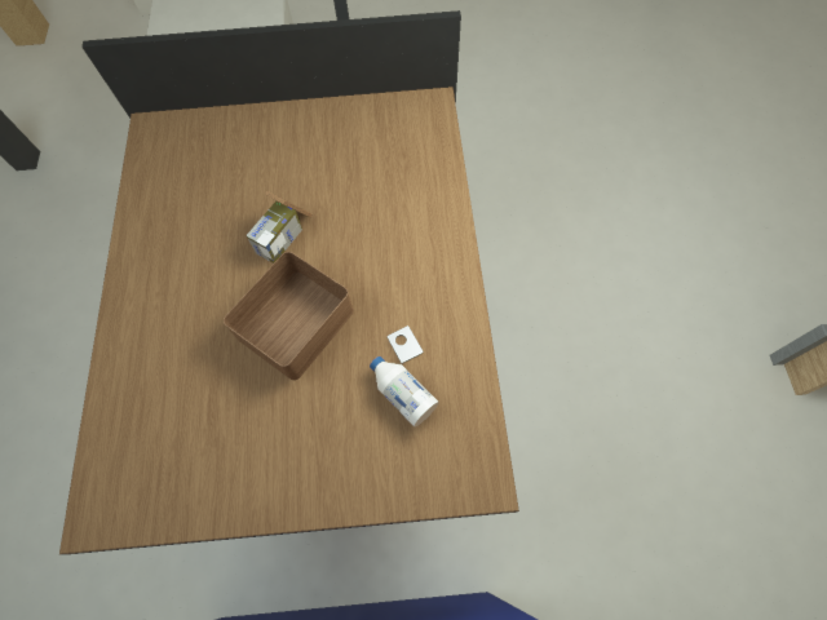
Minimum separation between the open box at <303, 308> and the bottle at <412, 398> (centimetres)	11 centimetres
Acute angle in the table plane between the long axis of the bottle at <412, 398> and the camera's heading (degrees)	41 deg
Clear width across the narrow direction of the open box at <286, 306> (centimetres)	16 centimetres
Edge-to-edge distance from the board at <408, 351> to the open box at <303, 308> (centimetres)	9 centimetres
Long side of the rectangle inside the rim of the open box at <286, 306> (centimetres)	19 centimetres
